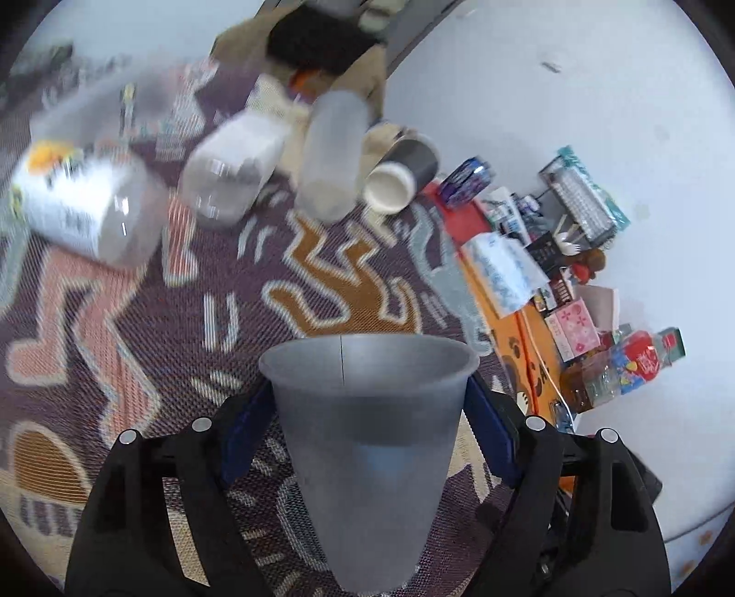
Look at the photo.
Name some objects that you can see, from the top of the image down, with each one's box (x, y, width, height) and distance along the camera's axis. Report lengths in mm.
translucent plastic cup: [295, 90, 74, 133]; 247 mm
black and white paper cup: [363, 135, 76, 79]; 347 mm
purple soda can: [438, 156, 57, 52]; 462 mm
brown plush toy: [563, 248, 43, 37]; 611 mm
pink floral box: [545, 298, 56, 63]; 559 mm

